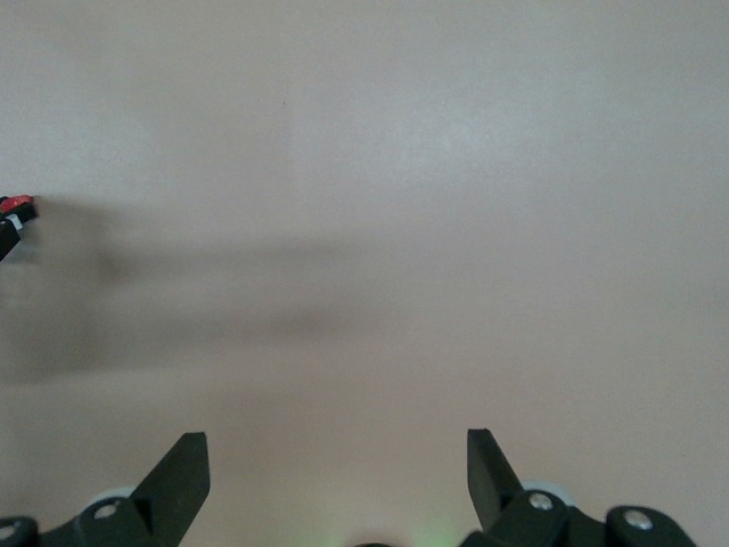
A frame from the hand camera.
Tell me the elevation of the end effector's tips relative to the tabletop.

17.8 inches.

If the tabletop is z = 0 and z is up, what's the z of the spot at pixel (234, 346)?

0.0 inches.

